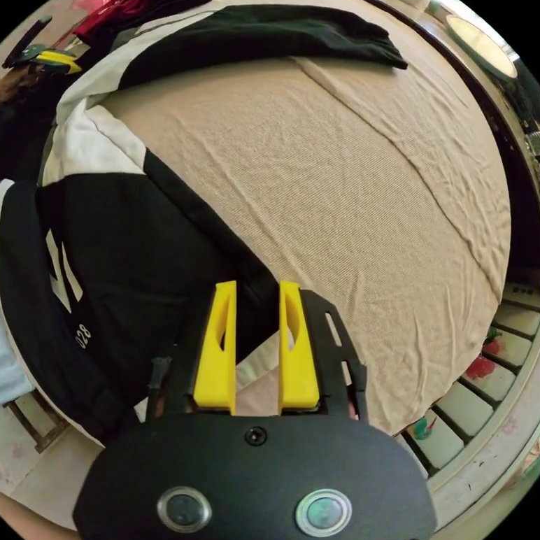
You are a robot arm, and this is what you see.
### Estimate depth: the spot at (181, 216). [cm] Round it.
Close to 16cm.

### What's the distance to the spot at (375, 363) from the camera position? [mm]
It's about 183mm away.

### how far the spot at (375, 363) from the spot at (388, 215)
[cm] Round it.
About 16cm apart.

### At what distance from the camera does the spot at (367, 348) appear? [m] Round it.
About 0.18m from the camera.

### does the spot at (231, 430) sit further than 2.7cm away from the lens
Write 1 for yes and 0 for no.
1

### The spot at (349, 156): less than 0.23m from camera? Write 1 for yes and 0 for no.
1

